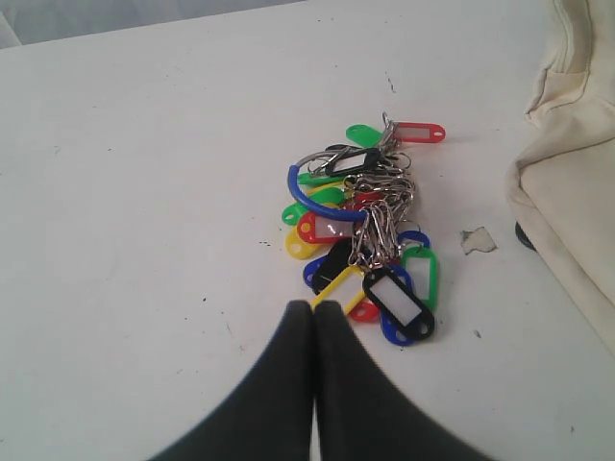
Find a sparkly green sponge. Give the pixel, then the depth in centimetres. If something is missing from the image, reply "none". none
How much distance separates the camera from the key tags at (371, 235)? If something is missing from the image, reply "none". The key tags at (371, 235) lie at roughly 30.0 cm from the camera.
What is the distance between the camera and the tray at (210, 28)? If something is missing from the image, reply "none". none
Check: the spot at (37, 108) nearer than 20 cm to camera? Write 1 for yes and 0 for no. 0
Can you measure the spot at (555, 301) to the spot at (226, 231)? The 3D distance between the spot at (555, 301) and the spot at (226, 231) comes to 21.5 cm.
